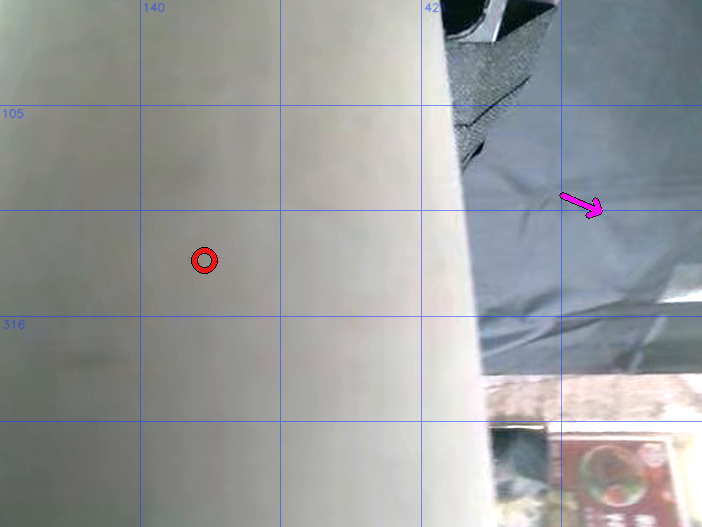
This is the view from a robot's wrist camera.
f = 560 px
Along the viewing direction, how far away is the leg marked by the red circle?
Approx. 0.040 m

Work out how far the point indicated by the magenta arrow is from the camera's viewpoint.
Approx. 0.360 m

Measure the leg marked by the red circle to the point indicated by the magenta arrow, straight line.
Approx. 0.364 m

